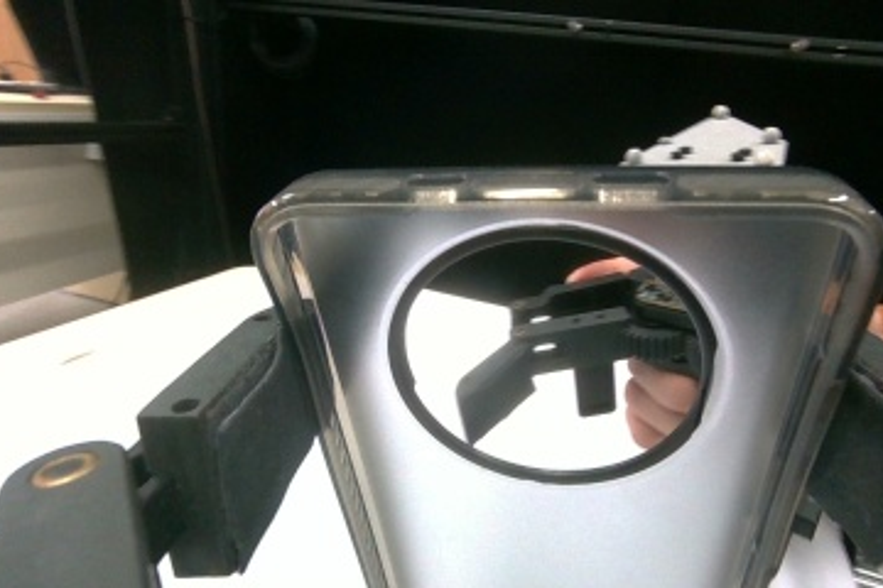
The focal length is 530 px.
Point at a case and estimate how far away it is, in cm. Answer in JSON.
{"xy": [761, 241], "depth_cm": 6.4}
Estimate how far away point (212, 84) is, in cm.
131.3
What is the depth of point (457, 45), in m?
1.233
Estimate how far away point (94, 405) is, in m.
0.328
